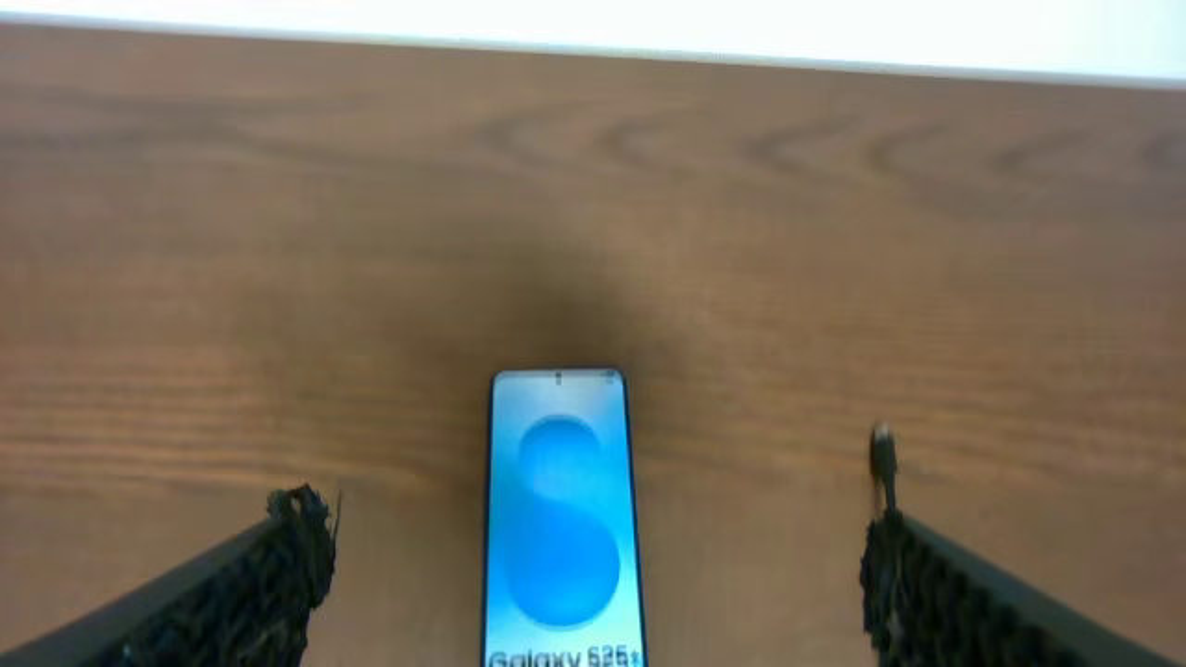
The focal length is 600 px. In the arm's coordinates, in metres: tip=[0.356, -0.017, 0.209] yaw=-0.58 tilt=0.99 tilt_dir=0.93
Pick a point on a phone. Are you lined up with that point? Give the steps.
Phone: pixel (562, 604)
Where the gripper would land if lowered straight down: (548, 636)
Offset right in the picture ≈ 0.006 m
Offset up in the picture ≈ 0.013 m
Picture right, in the arm's axes = (cos(yaw), sin(yaw)) = (cos(-0.58), sin(-0.58)) = (0.836, -0.548)
Picture up, in the arm's axes = (-sin(yaw), cos(yaw)) = (0.548, 0.836)
Move = offset right × picture right + offset up × picture up = 0.006 × (0.836, -0.548) + 0.013 × (0.548, 0.836) = (0.012, 0.008) m
New position = tip + move = (0.356, -0.017) + (0.012, 0.008) = (0.368, -0.009) m
Distance to move = √(0.012² + 0.008²) = 0.014 m
Lined up (within 0.02 m)? 0.014 < 0.02, so yes
